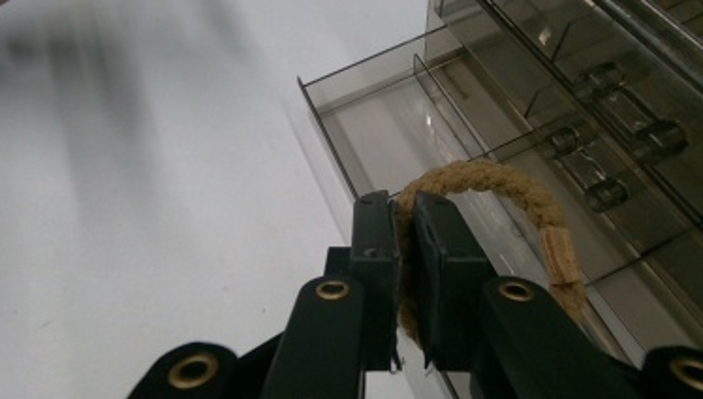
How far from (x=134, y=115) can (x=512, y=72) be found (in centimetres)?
21.9

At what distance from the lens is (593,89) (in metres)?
0.12

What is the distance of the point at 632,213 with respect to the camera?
14.2 cm

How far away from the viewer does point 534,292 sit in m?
0.07

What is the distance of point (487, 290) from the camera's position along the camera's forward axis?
0.07 m

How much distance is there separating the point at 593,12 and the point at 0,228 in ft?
0.98

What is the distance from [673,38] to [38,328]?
27.8cm

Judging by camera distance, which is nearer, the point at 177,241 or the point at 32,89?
the point at 177,241

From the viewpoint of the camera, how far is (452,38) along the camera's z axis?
8.56 inches

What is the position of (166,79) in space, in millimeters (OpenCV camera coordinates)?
(-120, -77, 264)

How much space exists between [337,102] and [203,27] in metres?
0.12

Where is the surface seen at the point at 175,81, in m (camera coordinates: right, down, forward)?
(-0.113, -0.076, 0.263)

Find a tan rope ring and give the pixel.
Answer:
(517,198)

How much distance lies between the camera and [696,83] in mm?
103

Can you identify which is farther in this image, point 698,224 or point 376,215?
point 698,224

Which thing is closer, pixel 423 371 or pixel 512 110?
pixel 423 371

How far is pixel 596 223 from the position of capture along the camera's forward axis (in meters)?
0.19

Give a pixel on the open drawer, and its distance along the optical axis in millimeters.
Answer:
(384,128), 229 millimeters

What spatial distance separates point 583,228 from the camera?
7.47 inches
